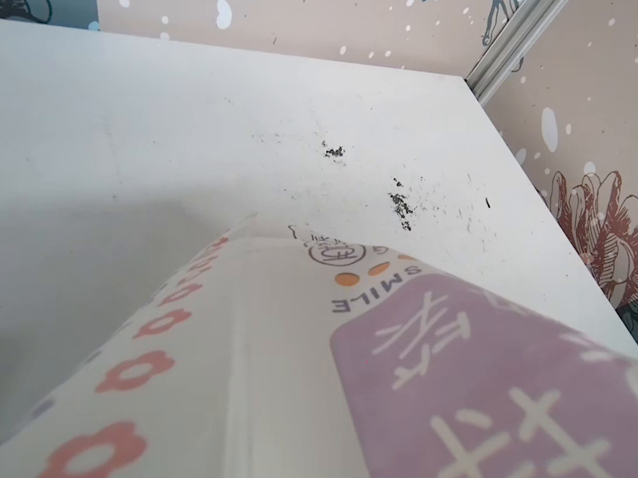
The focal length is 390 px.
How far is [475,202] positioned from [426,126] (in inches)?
4.88

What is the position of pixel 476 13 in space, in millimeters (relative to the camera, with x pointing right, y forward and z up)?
(239, 586, 314)

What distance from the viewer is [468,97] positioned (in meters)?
0.634

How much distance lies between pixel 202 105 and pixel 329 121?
13.7 cm

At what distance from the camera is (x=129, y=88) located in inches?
14.83

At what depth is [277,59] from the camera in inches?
19.09

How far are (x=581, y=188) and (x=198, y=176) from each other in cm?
55.8

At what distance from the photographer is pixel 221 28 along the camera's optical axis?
18.07 inches

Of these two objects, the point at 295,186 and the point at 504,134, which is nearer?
the point at 295,186

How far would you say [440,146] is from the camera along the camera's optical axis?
53.0 cm

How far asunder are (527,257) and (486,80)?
35.3cm

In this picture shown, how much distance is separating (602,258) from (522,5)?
0.388m

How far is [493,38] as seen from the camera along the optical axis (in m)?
0.641

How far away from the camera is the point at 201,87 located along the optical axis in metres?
0.412

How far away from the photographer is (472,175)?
522 millimetres

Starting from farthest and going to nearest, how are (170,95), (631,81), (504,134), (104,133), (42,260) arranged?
(504,134) → (631,81) → (170,95) → (104,133) → (42,260)

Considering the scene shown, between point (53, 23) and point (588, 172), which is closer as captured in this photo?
point (53, 23)

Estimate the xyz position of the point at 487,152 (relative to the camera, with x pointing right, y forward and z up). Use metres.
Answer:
(0.255, 0.572, 0.121)

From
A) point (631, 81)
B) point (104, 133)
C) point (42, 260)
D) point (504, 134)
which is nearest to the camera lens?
point (42, 260)

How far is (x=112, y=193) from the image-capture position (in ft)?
1.040

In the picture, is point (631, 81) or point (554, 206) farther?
point (554, 206)

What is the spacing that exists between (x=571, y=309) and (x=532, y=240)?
9.9 centimetres

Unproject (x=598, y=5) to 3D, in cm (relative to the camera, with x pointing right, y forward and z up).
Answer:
(39.5, 53.0, 30.8)
